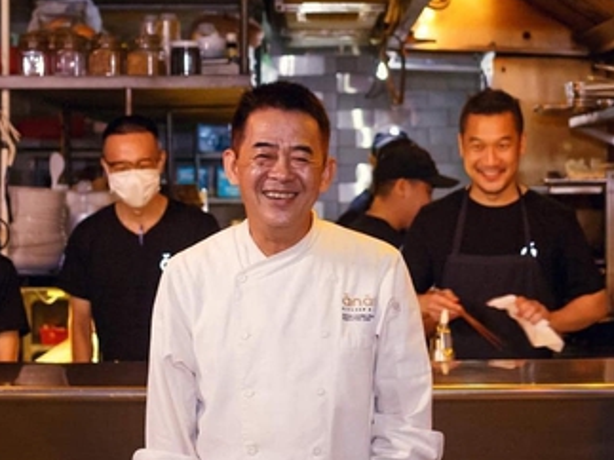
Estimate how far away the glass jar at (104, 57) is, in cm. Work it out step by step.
Opposite edges: (104, 32), (104, 76)
Real size ≈ 15.5 cm
Size in the image = 76 − 32 = 44 px
Focal length ≈ 1340 px
Depth = focal length × real size / size in the image = 1340 × 15.5 / 44 = 472.0 cm
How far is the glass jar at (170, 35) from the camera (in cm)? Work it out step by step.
Opposite edges: (166, 12), (167, 54)
Real size ≈ 15.3 cm
Size in the image = √((167 − 166)² + (54 − 12)²) = 42 px
Depth = focal length × real size / size in the image = 1340 × 15.3 / 42 = 488.1 cm
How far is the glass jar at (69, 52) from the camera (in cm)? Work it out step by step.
Opposite edges: (69, 33), (69, 76)
Real size ≈ 15.5 cm
Size in the image = 76 − 33 = 43 px
Depth = focal length × real size / size in the image = 1340 × 15.5 / 43 = 483.0 cm
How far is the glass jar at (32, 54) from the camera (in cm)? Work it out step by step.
Opposite edges: (34, 33), (34, 76)
Real size ≈ 15.5 cm
Size in the image = 76 − 33 = 43 px
Depth = focal length × real size / size in the image = 1340 × 15.5 / 43 = 483.0 cm
